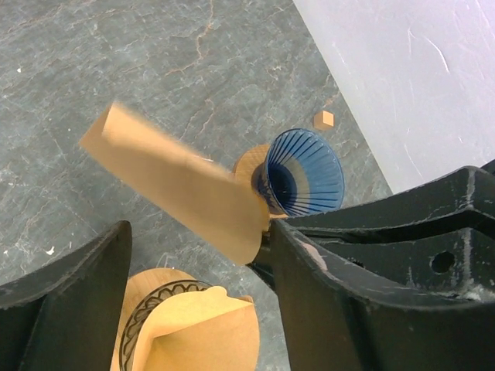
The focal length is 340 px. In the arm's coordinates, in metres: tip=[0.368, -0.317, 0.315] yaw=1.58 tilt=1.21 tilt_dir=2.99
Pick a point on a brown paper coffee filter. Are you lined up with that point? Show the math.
Brown paper coffee filter: at (199, 335)
Going straight down, the gripper lands at: (103, 267)
Offset right in the image ~ 0.073 m
Offset up in the image ~ -0.068 m
Image right, in the arm's axes = (cos(yaw), sin(yaw)) = (cos(1.58), sin(1.58)) = (-0.009, 1.000)
Image up, in the arm's axes = (-sin(yaw), cos(yaw)) = (-1.000, -0.009)
Move = offset right * image right + offset up * image up = 0.073 * (-0.009, 1.000) + (-0.068) * (-1.000, -0.009) = (0.067, 0.074) m
New position = tip + move = (0.368, -0.317) + (0.067, 0.074) = (0.435, -0.243) m
Distance to move = sqrt(0.067**2 + 0.074**2) = 0.100 m
Lined up (within 0.02 m)? 0.100 >= 0.02, so no
